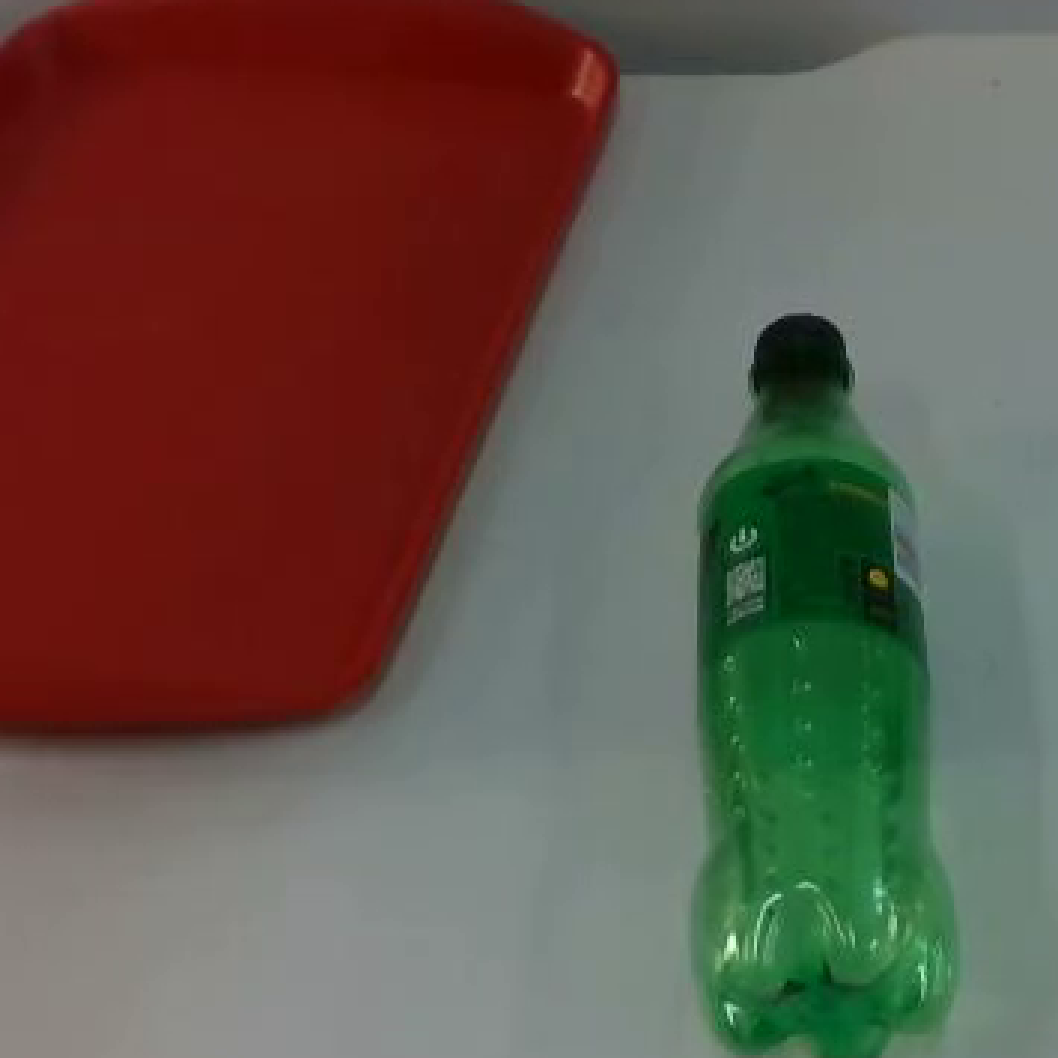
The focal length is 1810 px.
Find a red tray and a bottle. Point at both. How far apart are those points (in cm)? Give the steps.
Red tray: pixel (123, 406), depth ~ 61.0 cm
Bottle: pixel (812, 767), depth ~ 42.9 cm
Difference in the image plane ~ 24.9 cm
Depth difference = 61.0 - 42.9 = 18.1 cm
Straight-line distance = sqrt(difference in the image plane**2 + depth difference**2) = sqrt(24.9**2 + 18.1**2) = 30.8 cm
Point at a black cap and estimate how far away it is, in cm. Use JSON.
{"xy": [803, 344], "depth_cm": 54.7}
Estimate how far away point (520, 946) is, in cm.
46.4
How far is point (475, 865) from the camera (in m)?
0.48
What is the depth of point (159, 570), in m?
0.56
